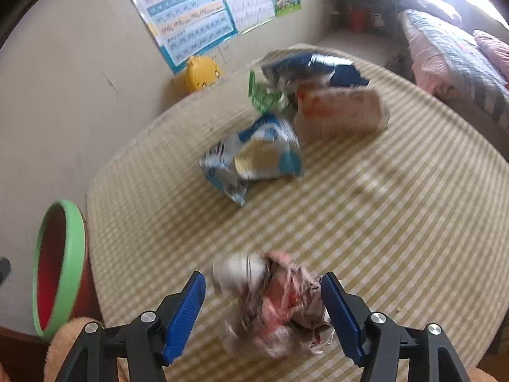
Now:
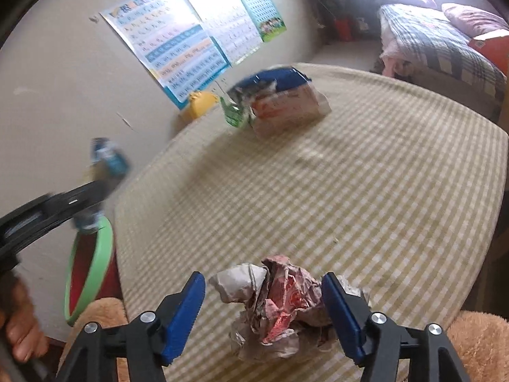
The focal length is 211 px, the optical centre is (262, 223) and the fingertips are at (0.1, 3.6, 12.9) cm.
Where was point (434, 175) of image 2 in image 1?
[483, 243]
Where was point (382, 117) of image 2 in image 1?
[440, 154]
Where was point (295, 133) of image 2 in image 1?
[346, 145]
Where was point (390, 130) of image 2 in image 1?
[450, 174]
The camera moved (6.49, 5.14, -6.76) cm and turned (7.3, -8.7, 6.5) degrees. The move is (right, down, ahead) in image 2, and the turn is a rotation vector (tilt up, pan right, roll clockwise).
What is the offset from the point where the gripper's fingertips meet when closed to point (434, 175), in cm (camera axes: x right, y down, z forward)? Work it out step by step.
Match in image 1: (483, 243)
Lens distortion: too large to triangulate
Depth ≈ 14.9 cm
Right of the camera ≈ 16.6 cm
Down from the camera ≈ -4.6 cm
Offset = (right, down, depth) - fingertips = (16.6, -4.6, 14.9) - (0.1, 3.6, 12.9) = (16.5, -8.2, 2.0) cm
If I closed now, would that point be between the fingertips? no
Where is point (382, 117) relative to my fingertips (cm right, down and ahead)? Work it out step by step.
Match in image 1: (440, 154)
Lens distortion: too large to triangulate
Depth ≈ 21.1 cm
Right of the camera ≈ 15.1 cm
Down from the camera ≈ -13.5 cm
Offset = (right, down, depth) - fingertips = (15.1, -13.5, 21.1) - (0.1, 3.6, 12.9) = (15.0, -17.1, 8.2) cm
If I closed now, would that point be between the fingertips? no
